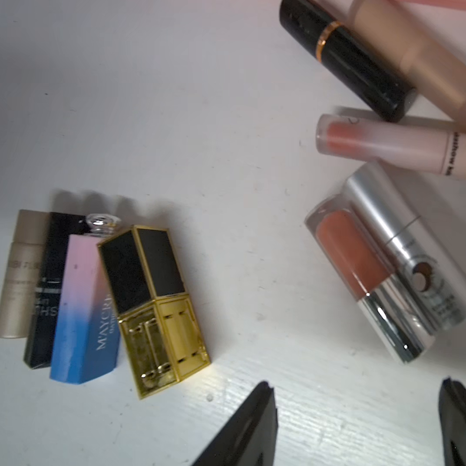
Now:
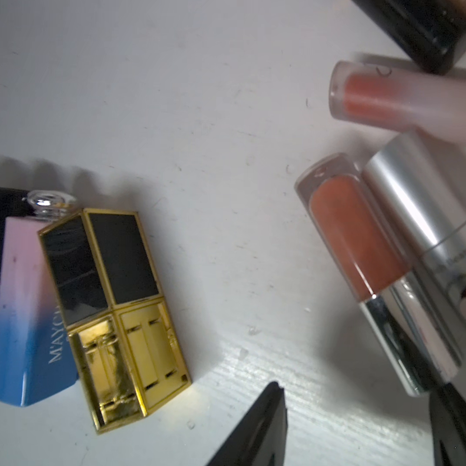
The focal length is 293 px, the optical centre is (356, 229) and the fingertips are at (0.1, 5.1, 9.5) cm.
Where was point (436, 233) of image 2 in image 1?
[392, 229]
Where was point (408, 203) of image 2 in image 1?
[373, 210]
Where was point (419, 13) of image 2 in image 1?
[376, 81]
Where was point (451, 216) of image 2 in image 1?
[402, 217]
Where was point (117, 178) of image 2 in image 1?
[152, 203]
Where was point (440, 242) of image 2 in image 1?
[395, 235]
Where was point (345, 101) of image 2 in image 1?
[327, 141]
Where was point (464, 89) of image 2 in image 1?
[407, 131]
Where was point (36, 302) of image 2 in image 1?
[91, 299]
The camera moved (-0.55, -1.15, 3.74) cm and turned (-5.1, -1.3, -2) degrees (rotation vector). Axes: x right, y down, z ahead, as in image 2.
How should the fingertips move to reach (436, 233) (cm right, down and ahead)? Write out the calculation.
Match in image 1: (392, 229)
Lens distortion: small
With the camera's turn undone = (392, 229) rotated by (5.1, 1.3, 2) degrees = (399, 204)
Disparity in x = 399 - 436 = -37 px
Pixels from centre = 399 - 356 = 43 px
Depth = (focal length * move right - pixels from centre * move ahead) / disparity = (293 * (-0.55) - 43 * 3.74) / (-37) = (-161.15 - 160.82) / (-37) = -321.97 / (-37) = 8.7 cm
Right of the camera = (x - centre x) * depth / focal length = (436 - 356) * 8.7 / 293 = 2.4 cm
Down from the camera = (y - centre y) * depth / focal length = (233 - 229) * 8.7 / 293 = 0.1 cm
Offset = (right, down, depth) - fingertips = (2.4, 0.1, 8.7) - (0.1, 5.1, 9.5) = (2.3, -5.0, -0.8) cm
Between the fingers? no
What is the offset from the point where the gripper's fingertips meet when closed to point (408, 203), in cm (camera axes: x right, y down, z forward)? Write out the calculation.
Match in image 1: (373, 210)
Lens distortion: small
With the camera's turn undone = (373, 210) rotated by (5.1, 1.3, 2) degrees = (381, 184)
Disparity in x = 381 - 408 = -27 px
Pixels from centre = 381 - 356 = 25 px
Depth = (focal length * move right - pixels from centre * move ahead) / disparity = (293 * (-0.55) - 25 * 3.74) / (-27) = (-161.15 - 93.5) / (-27) = -254.65 / (-27) = 9.4 cm
Right of the camera = (x - centre x) * depth / focal length = (408 - 356) * 9.4 / 293 = 1.7 cm
Down from the camera = (y - centre y) * depth / focal length = (203 - 229) * 9.4 / 293 = -0.8 cm
Offset = (right, down, depth) - fingertips = (1.7, -0.8, 9.4) - (0.1, 5.1, 9.5) = (1.6, -5.9, -0.1) cm
Between the fingers? no
